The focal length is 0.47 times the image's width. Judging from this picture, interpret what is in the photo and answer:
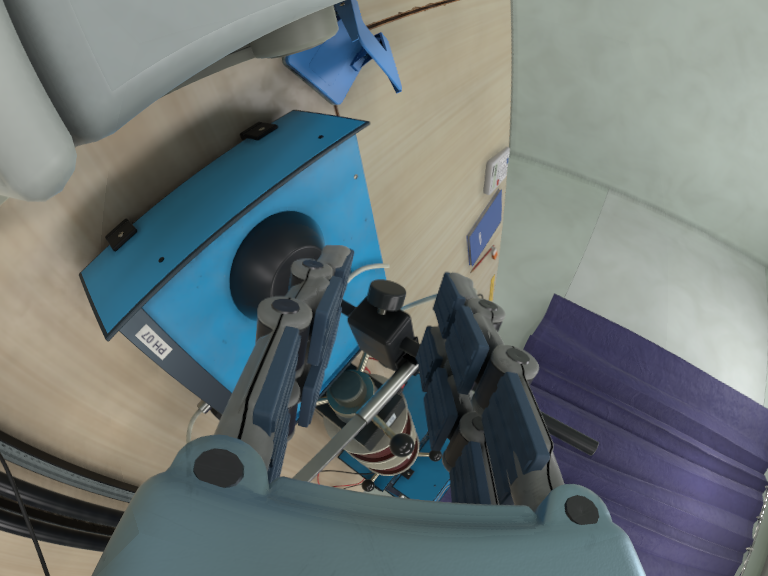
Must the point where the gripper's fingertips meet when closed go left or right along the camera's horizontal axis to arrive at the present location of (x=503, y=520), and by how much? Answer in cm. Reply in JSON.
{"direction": "right", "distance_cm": 1.9}

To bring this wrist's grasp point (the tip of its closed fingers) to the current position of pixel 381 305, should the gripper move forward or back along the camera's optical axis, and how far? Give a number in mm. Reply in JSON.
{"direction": "forward", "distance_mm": 77}

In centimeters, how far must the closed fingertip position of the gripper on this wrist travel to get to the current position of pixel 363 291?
29.2

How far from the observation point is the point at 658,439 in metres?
1.454

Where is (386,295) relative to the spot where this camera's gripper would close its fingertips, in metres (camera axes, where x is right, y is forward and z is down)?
(0.000, 0.074, -0.012)

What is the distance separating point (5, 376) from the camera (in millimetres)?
200

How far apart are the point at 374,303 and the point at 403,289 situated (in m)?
0.022

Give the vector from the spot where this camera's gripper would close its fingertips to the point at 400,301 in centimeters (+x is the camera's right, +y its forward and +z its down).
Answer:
(0.9, 8.1, -0.8)

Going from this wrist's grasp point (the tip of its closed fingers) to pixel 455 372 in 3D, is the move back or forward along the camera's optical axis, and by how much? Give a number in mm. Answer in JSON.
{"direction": "back", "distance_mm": 33}

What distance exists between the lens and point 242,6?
66 mm

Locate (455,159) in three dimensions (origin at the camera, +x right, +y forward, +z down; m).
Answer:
(0.154, 0.734, -0.276)

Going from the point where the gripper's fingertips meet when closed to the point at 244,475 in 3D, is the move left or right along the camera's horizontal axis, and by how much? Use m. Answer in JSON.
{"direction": "left", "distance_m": 0.022}

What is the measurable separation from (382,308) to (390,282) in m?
0.023

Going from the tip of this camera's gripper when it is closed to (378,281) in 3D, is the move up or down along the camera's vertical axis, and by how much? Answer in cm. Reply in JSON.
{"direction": "up", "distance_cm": 2.1}

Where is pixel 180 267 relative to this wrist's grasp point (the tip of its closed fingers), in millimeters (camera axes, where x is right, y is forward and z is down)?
(-139, 71, -31)

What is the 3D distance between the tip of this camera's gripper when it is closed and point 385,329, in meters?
0.085

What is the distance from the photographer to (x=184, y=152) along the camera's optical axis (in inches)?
11.53

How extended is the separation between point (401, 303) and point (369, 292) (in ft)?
0.071

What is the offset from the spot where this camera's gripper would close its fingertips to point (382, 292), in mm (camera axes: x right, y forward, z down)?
(-2, 75, -14)

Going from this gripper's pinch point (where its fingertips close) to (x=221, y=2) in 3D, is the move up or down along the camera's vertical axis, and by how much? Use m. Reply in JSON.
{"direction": "up", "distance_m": 0.083}
